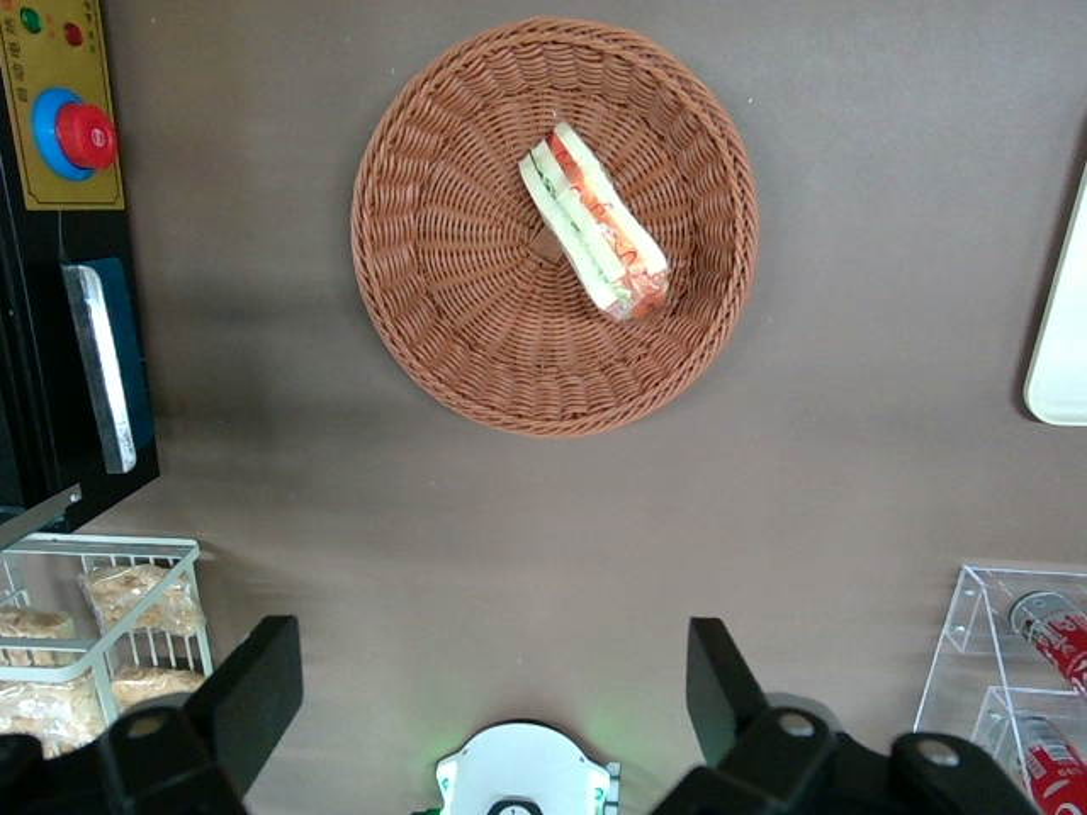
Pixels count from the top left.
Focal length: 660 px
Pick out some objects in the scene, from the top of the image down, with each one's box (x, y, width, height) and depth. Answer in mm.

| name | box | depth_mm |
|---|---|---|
| round brown wicker basket | [352, 19, 406, 417] | 532 |
| wrapped sandwich | [520, 122, 149, 197] | 408 |
| white wire basket | [0, 533, 212, 194] | 653 |
| packaged bread | [80, 564, 126, 73] | 618 |
| clear acrylic rack | [914, 565, 173, 216] | 646 |
| packaged bread | [112, 666, 92, 45] | 657 |
| packaged bread | [0, 674, 105, 83] | 513 |

